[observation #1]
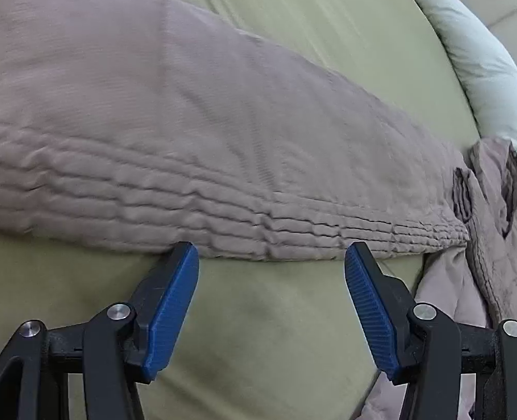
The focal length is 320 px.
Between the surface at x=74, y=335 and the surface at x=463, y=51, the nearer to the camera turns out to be the surface at x=74, y=335.
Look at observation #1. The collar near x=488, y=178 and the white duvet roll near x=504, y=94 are 0.520 m apart.
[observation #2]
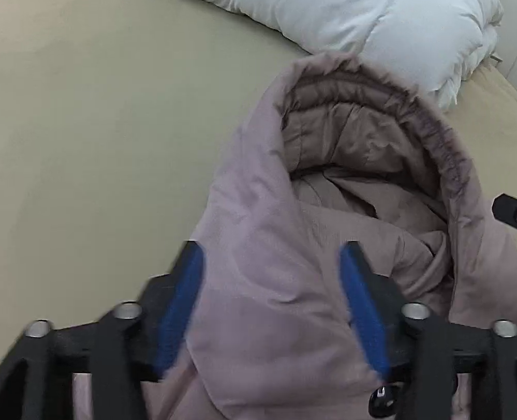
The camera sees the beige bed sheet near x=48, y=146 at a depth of 0.312 m.
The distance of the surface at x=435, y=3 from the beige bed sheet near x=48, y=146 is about 0.572 m.
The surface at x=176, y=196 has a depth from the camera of 0.312 m.
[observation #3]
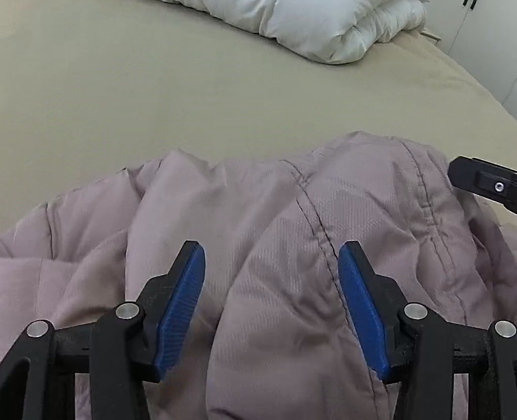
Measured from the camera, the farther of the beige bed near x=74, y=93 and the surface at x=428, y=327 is the beige bed near x=74, y=93.
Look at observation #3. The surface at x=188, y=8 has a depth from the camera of 0.603 m.
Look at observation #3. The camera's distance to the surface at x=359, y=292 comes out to 0.093 m.
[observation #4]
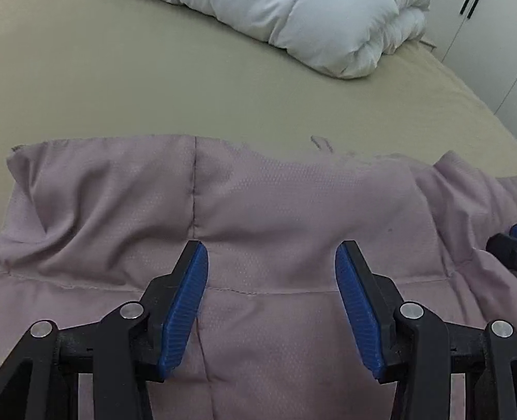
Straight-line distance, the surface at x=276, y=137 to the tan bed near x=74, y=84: 0.260 m.
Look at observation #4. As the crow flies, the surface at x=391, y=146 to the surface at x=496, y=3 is 1.601 m.
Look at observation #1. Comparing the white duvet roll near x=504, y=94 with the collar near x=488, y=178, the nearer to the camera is the collar.
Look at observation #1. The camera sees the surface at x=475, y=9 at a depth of 1.206 m.
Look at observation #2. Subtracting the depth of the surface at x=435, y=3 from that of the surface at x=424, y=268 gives -0.108 m.
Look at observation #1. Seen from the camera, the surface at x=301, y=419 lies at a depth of 0.170 m.
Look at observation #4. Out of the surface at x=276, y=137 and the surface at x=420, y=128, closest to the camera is the surface at x=276, y=137.
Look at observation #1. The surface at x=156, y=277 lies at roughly 0.096 m from the camera.
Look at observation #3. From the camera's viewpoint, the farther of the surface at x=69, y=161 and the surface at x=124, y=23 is the surface at x=124, y=23.
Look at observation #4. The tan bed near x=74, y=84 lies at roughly 0.330 m from the camera.
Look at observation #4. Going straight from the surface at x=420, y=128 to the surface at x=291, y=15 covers 0.272 m.
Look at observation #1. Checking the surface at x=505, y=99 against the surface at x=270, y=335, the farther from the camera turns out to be the surface at x=505, y=99.
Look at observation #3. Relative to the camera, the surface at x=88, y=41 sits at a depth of 0.438 m.
